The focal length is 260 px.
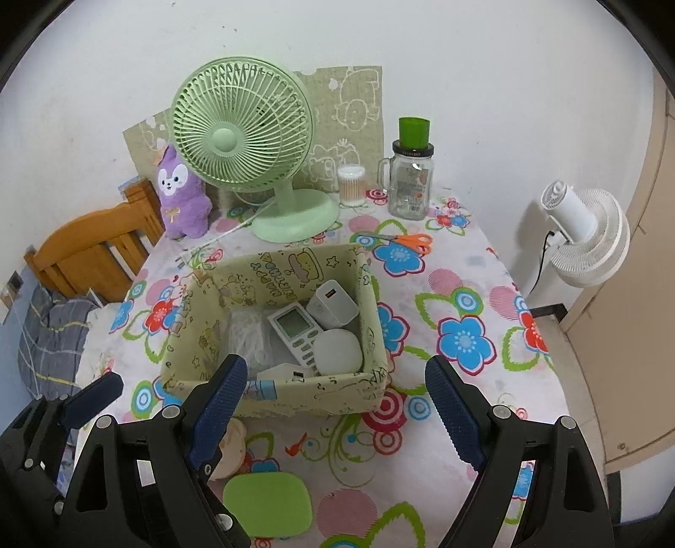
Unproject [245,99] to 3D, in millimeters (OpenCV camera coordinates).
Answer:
(-104, -220, 229)

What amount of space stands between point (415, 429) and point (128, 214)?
30.10 inches

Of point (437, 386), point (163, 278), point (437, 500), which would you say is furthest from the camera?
point (163, 278)

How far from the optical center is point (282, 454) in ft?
0.730

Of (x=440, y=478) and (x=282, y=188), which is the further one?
(x=282, y=188)

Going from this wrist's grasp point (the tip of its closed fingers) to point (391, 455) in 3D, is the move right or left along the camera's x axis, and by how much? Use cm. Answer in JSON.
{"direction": "right", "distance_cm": 5.3}

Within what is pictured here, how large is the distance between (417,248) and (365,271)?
0.644 feet

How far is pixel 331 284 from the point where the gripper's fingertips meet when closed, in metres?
0.147

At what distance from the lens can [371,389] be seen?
0.630 ft

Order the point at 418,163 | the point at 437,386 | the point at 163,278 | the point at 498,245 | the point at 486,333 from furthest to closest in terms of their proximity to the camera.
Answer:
the point at 498,245 > the point at 163,278 > the point at 418,163 > the point at 486,333 > the point at 437,386

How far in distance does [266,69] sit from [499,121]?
1.701 ft

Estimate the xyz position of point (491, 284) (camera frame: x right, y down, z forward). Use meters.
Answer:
(0.235, -0.006, 0.343)

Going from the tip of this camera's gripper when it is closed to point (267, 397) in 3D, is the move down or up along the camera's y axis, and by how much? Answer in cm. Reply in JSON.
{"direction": "down", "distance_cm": 4.6}

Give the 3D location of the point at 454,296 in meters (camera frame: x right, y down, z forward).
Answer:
(0.166, 0.010, 0.336)

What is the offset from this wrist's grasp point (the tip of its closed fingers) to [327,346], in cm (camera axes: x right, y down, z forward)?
(-1.0, 2.0, 12.3)

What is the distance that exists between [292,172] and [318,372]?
0.270 m

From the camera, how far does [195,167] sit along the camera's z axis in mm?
331

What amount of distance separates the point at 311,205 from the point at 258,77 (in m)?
0.283

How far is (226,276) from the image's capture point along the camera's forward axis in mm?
291

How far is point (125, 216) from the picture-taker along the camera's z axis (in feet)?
1.653

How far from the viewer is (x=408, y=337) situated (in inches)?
11.91

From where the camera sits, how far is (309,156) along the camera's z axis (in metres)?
0.504

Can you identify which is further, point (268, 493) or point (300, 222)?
point (300, 222)

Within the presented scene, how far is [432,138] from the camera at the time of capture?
0.472m

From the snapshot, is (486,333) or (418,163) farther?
(418,163)

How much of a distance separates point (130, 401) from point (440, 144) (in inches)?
29.54

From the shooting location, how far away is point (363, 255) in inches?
10.40
